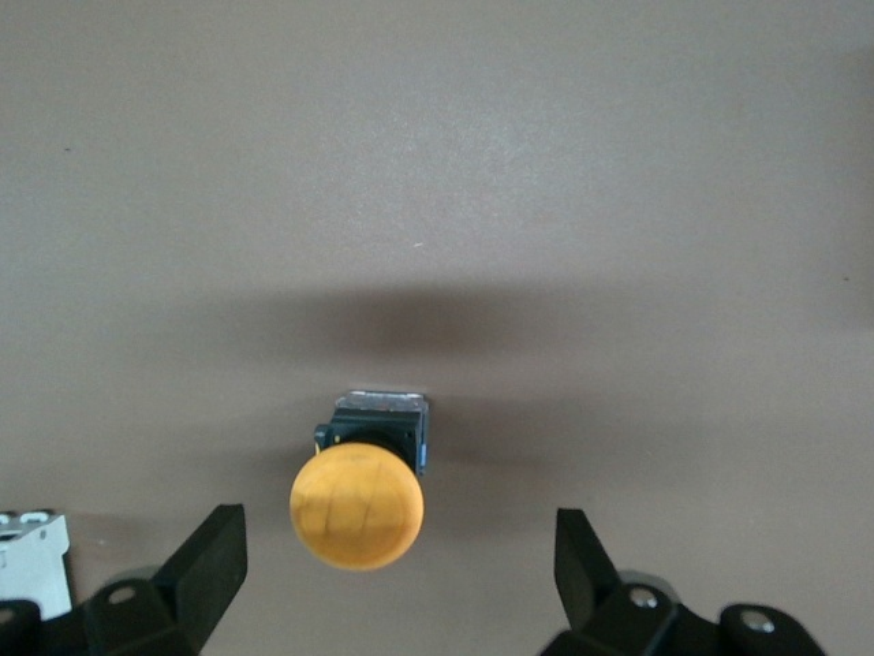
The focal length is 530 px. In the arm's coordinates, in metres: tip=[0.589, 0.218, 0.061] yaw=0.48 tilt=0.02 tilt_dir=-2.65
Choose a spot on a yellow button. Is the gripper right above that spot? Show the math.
Yellow button: pixel (357, 502)
Where the gripper would land: (405, 522)
Offset right in the picture ≈ -0.013 m
Offset up in the picture ≈ 0.012 m
Picture right, in the arm's axes = (cos(yaw), sin(yaw)) = (cos(0.48), sin(0.48)) = (0.887, 0.462)
Picture up, in the arm's axes = (-sin(yaw), cos(yaw)) = (-0.462, 0.887)
Move = offset right × picture right + offset up × picture up = -0.013 × (0.887, 0.462) + 0.012 × (-0.462, 0.887) = (-0.017, 0.005) m
New position = tip + move = (0.589, 0.218) + (-0.017, 0.005) = (0.572, 0.223) m
Length of the move = √((-0.017)² + 0.005²) = 0.018 m
Lined up (within 0.02 m)? 0.018 < 0.02, so yes
